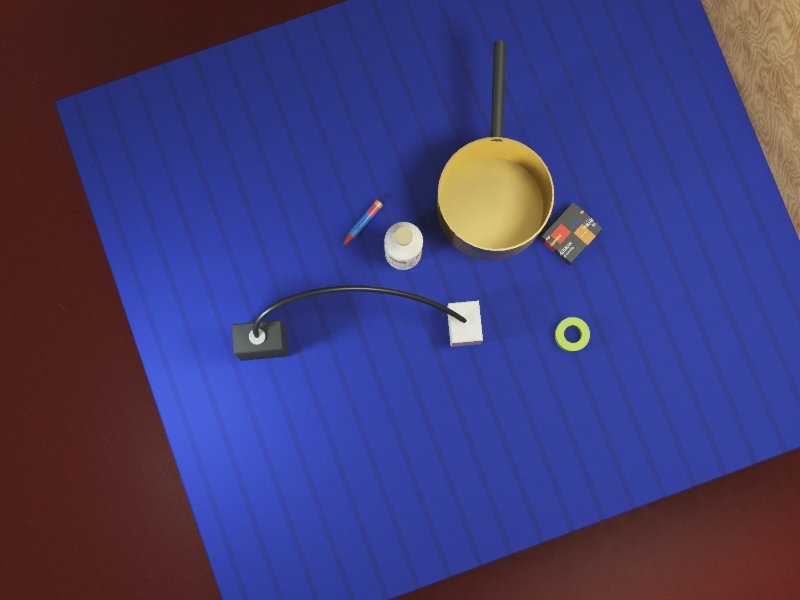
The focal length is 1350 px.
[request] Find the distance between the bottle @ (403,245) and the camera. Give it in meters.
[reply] That's 2.29 m.
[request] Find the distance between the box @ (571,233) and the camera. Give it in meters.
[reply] That's 2.40 m.
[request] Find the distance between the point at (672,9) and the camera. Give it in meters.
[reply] That's 2.50 m.
